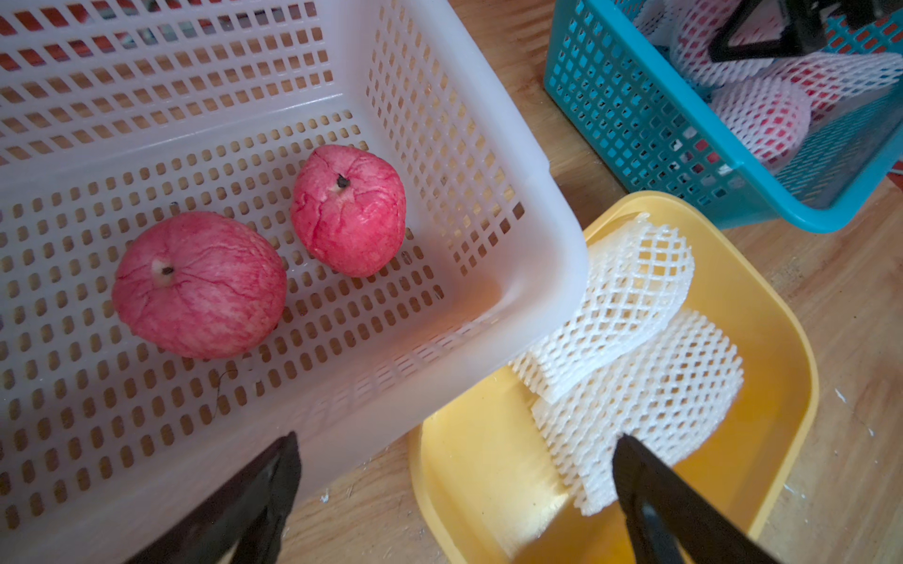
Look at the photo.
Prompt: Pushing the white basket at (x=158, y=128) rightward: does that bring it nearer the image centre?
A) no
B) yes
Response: B)

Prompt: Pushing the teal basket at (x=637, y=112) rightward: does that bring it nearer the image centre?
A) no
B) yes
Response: A)

